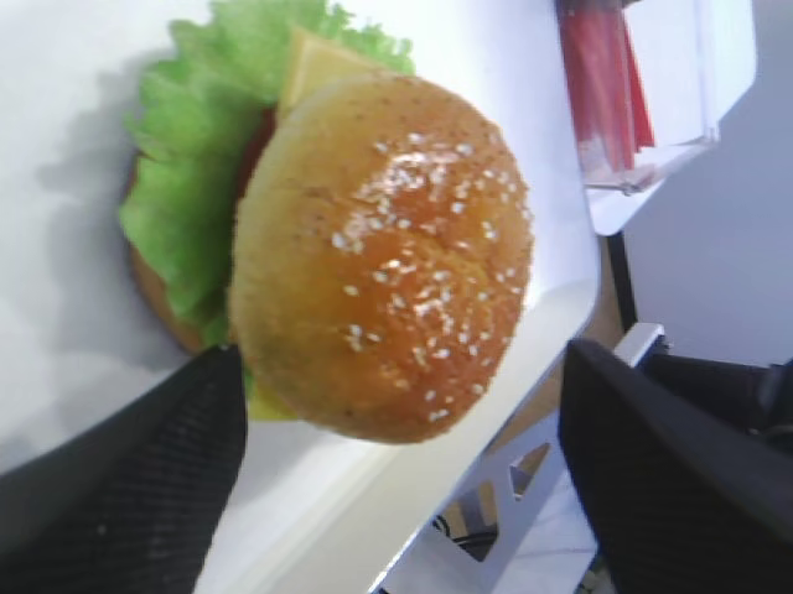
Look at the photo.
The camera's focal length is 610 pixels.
[INFO] the white tray near column 326, row 506 depth: 0.213 metres.
[INFO] the sesame bun near column 384, row 240 offset from the gripper tips along pointing direction: 0.006 metres.
[INFO] the sesame bun near column 384, row 240 lateral displacement from the jaws: Left by 0.003 metres.
[INFO] lateral move to align with the white tray near column 326, row 506: Left by 0.025 metres.
